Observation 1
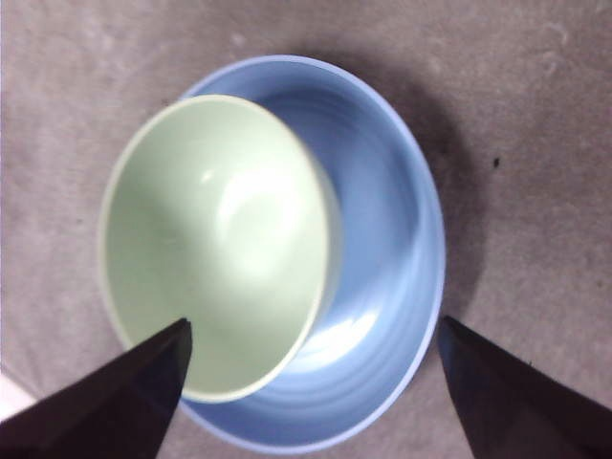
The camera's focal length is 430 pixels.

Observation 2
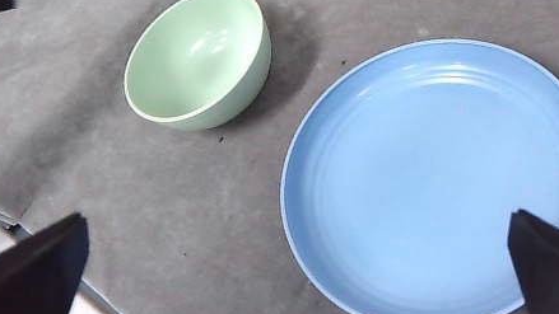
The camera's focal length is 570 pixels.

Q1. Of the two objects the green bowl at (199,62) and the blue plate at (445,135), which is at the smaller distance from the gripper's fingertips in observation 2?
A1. The blue plate

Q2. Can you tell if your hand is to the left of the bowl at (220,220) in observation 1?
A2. No

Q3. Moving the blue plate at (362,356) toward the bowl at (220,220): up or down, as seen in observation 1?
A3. Up

